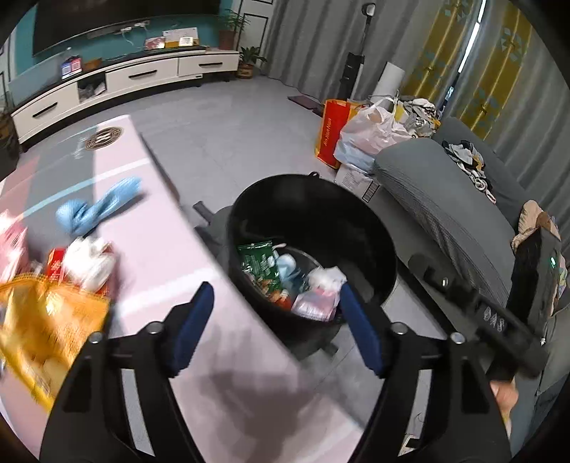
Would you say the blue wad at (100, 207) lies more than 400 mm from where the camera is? Nope
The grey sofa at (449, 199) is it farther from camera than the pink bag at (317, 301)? Yep
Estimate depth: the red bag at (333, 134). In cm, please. Estimated at 101.9 cm.
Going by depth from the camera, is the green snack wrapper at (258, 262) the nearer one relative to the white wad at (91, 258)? Nope
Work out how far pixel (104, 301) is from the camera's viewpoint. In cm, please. 14.1 cm, roughly.
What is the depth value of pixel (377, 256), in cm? I'd say 29.9 cm.
